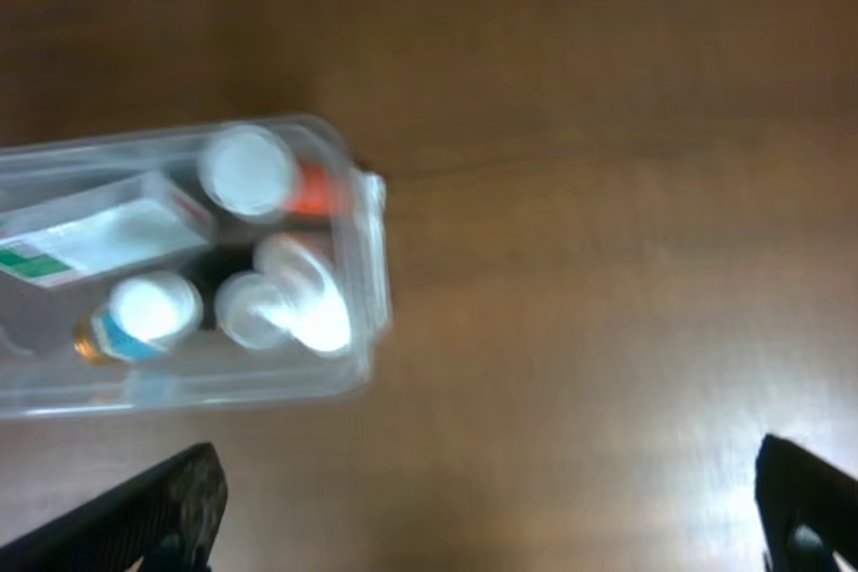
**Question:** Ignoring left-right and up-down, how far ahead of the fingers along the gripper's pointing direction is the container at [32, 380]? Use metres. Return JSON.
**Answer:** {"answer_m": 0.236}

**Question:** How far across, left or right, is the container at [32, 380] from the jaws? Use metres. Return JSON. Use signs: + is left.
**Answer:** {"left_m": 0.322}

